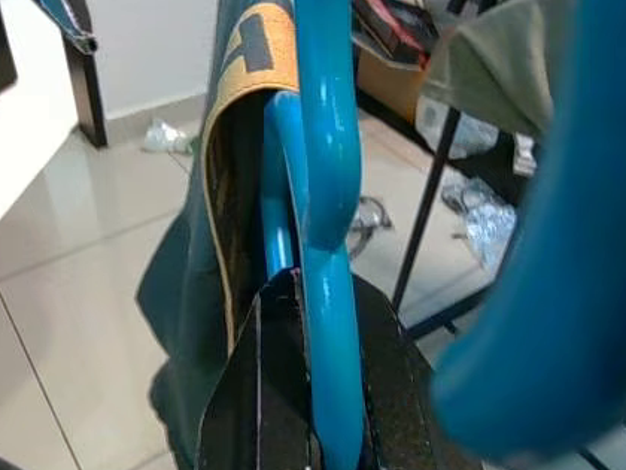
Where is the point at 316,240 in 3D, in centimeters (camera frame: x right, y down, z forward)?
(0.0, 0.1, 7.2)

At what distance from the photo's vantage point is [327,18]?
0.209ft

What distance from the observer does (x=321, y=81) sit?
0.06 metres

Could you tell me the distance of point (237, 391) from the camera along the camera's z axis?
0.233ft

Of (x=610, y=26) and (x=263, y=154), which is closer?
(x=610, y=26)

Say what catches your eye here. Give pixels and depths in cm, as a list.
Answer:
- bar [322,154]: 6.4 cm

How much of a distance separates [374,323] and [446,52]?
57.6cm

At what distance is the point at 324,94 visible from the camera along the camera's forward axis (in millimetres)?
64

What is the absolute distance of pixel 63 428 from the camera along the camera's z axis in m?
1.10

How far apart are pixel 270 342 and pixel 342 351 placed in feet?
0.04

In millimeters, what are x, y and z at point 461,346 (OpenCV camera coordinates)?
(15, 11, 64)

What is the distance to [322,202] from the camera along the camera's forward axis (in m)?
0.07

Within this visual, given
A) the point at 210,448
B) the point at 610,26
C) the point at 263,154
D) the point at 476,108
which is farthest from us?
the point at 476,108

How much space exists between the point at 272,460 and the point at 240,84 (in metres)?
0.07

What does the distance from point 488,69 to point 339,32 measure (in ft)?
1.91

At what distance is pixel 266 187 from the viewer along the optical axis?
0.385ft

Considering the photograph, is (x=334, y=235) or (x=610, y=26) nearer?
(x=610, y=26)

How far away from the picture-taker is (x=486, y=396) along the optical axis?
0.06 m
